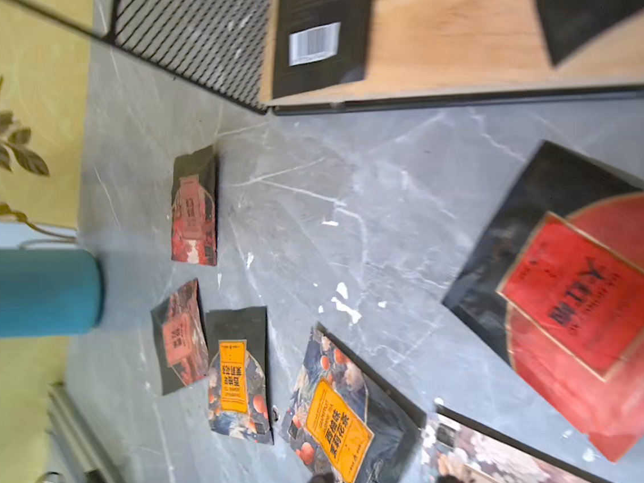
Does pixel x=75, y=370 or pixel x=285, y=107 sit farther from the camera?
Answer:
pixel x=75, y=370
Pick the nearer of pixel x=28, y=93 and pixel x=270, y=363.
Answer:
pixel x=270, y=363
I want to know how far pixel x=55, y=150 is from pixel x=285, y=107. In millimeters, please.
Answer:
510
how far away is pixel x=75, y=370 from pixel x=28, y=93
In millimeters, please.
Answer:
367
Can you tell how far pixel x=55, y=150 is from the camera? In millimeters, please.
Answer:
626
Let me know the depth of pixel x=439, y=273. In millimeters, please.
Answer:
176
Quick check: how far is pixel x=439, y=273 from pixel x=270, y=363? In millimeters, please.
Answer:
145
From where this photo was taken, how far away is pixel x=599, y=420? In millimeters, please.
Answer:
122
